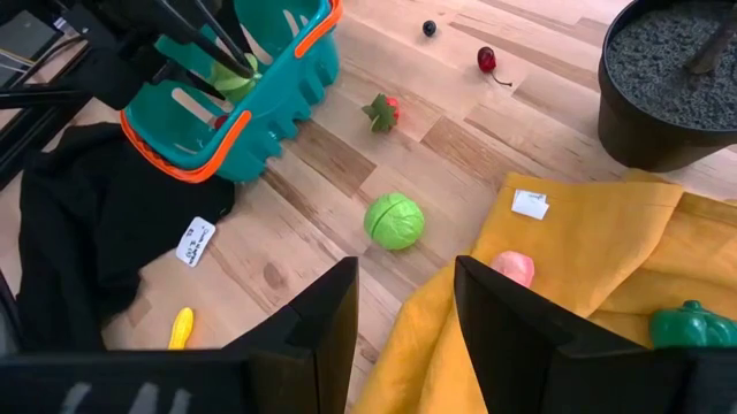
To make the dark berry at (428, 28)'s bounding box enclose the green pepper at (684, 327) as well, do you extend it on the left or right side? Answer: Right
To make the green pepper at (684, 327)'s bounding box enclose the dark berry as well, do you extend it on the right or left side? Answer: Left
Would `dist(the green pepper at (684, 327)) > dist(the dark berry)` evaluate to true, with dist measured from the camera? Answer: No
